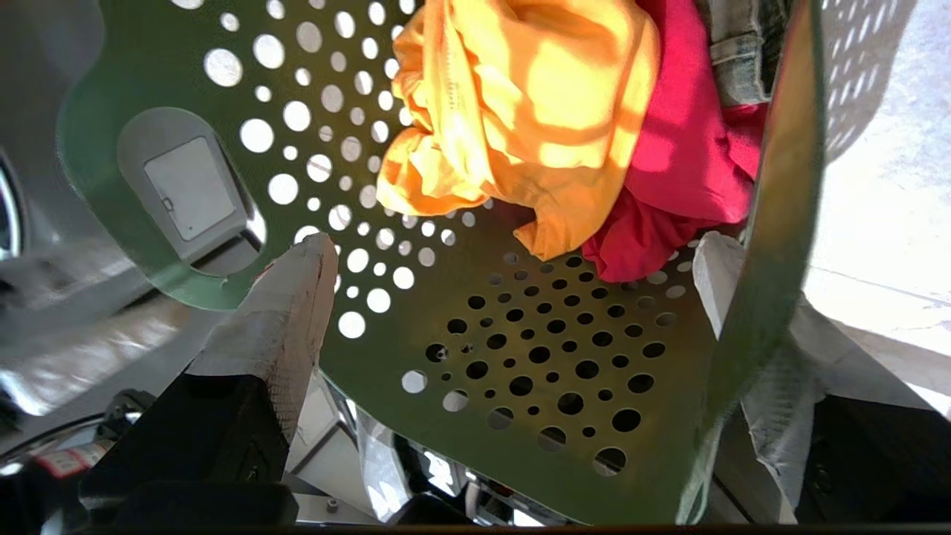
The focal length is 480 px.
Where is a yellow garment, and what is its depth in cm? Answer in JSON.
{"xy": [523, 82], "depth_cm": 27.6}
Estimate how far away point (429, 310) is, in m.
0.409
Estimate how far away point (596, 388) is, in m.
0.329
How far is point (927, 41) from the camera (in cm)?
29.8
